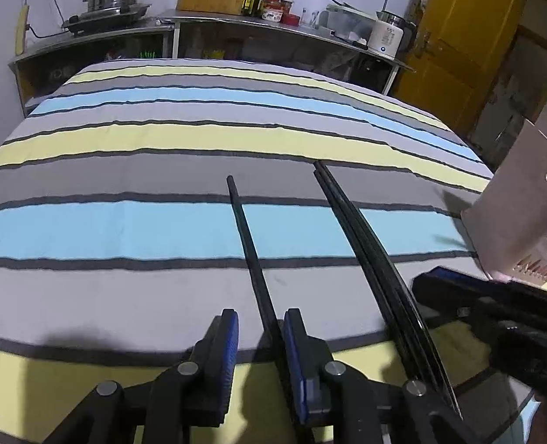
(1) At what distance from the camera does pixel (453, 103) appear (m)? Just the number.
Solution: 1.362
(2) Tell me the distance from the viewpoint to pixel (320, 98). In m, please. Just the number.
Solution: 0.351
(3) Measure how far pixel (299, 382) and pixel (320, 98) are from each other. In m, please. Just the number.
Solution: 0.365
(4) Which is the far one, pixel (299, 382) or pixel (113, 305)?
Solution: pixel (113, 305)
